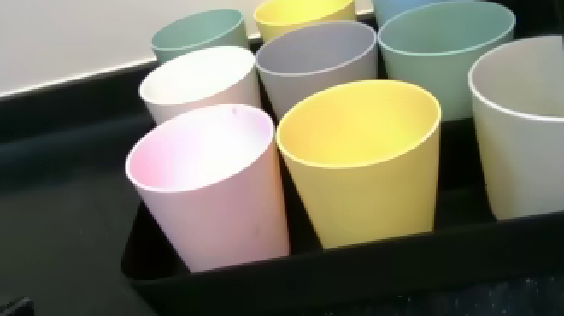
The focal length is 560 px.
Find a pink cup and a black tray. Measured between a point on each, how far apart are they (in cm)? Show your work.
Pink cup: at (211, 183), depth ≈ 24.2 cm
Black tray: at (387, 269), depth ≈ 26.0 cm
Offset across the image ≈ 9.0 cm
Depth offset = 26.0 − 24.2 = 1.8 cm
Straight-line distance = √(offset across the image² + depth offset²) = √(9.0² + 1.8²) = 9.2 cm
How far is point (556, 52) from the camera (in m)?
0.275
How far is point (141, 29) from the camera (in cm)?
48.9
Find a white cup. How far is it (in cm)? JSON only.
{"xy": [556, 128], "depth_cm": 23.4}
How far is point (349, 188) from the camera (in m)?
0.241
